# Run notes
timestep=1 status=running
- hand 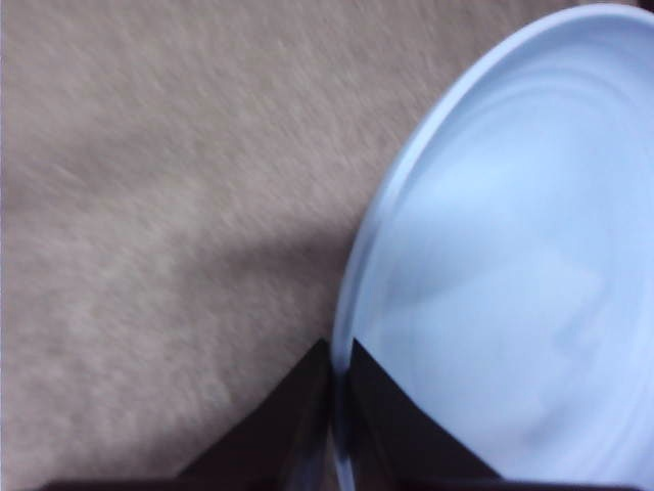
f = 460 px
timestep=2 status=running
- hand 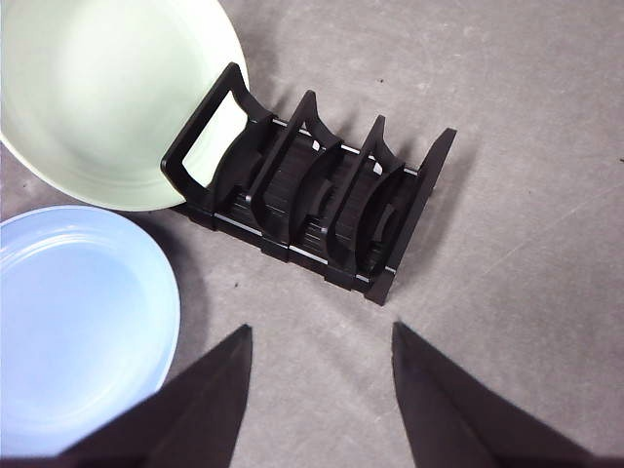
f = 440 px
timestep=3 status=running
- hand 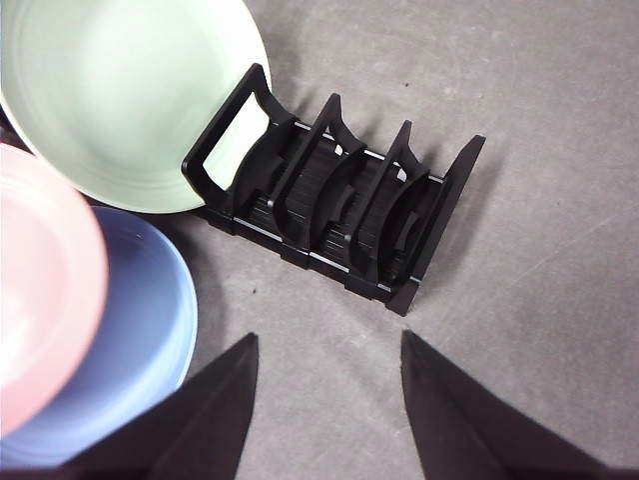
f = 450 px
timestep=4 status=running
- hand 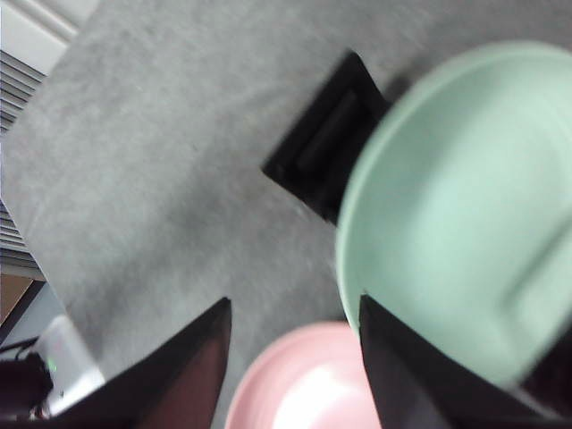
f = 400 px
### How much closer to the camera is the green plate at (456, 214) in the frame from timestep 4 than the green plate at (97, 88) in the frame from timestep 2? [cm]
8.3 centimetres

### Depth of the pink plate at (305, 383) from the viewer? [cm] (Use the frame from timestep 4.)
33.6 centimetres

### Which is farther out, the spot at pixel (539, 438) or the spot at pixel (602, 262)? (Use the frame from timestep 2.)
the spot at pixel (602, 262)

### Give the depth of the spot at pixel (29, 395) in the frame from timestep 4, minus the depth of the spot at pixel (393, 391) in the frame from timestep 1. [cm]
34.8 centimetres

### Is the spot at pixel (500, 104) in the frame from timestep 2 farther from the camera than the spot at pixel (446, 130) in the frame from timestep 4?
yep

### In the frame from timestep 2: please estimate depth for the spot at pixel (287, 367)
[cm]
32.6 centimetres

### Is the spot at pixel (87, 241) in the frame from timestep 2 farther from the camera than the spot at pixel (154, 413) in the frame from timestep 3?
yep

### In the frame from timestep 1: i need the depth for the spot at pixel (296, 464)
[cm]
7.6 centimetres

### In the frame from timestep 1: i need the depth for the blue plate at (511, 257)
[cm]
13.9 centimetres

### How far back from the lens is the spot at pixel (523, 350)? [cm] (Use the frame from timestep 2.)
32.5 centimetres

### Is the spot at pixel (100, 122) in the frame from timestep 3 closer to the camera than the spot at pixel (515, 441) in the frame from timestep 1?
nope

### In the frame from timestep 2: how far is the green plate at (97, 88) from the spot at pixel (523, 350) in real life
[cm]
37.0 centimetres

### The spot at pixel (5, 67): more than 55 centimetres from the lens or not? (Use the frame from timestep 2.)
nope

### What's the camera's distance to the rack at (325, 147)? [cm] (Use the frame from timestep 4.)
33.0 centimetres

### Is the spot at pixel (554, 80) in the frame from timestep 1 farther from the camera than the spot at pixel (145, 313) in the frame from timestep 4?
nope

